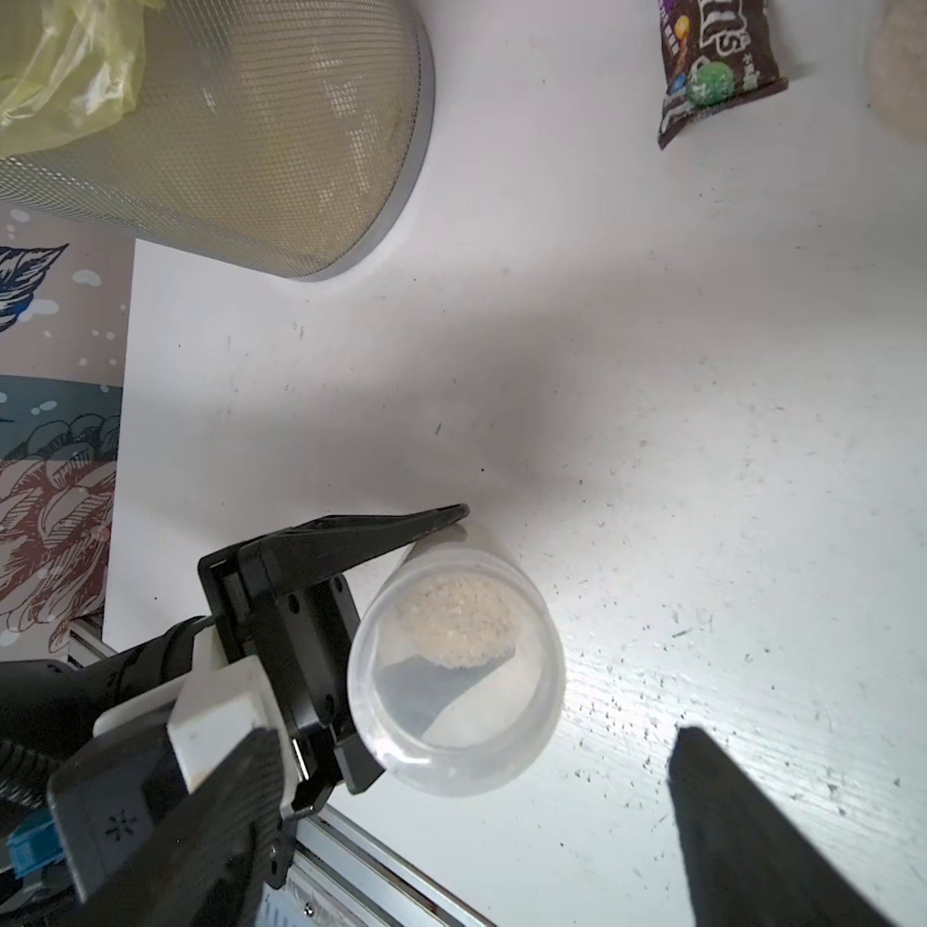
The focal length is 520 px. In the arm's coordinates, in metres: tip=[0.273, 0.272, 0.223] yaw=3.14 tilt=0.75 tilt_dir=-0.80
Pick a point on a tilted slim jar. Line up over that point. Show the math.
Tilted slim jar: at (457, 676)
Where the gripper would land: (698, 580)
Offset right in the image: about -0.029 m
Offset up in the image: about -0.002 m
Image right, in the arm's axes = (cos(yaw), sin(yaw)) = (cos(3.14), sin(3.14)) = (-1.000, 0.002)
Image up, in the arm's axes = (-sin(yaw), cos(yaw)) = (-0.002, -1.000)
Move = offset right * image right + offset up * image up = -0.029 * (-1.000, 0.002) + (-0.002) * (-0.002, -1.000) = (0.029, 0.002) m
New position = tip + move = (0.273, 0.272) + (0.029, 0.002) = (0.302, 0.274) m
Length of the move = sqrt(0.029^2 + 0.002^2) = 0.029 m
Lined up before moving (within 0.02 m)? 0.029 >= 0.02, so no
